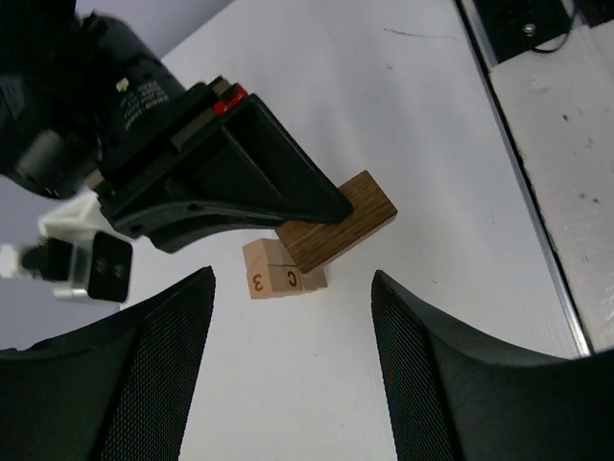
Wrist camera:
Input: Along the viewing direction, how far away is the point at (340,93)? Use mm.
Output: approx. 511 mm
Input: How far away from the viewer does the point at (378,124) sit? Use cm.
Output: approx. 47.6 cm
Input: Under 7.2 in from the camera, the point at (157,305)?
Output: yes
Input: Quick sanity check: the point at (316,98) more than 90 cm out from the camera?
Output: no
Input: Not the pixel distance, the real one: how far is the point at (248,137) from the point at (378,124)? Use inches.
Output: approx. 12.2 in
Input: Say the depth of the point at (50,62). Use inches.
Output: approx. 7.2 in
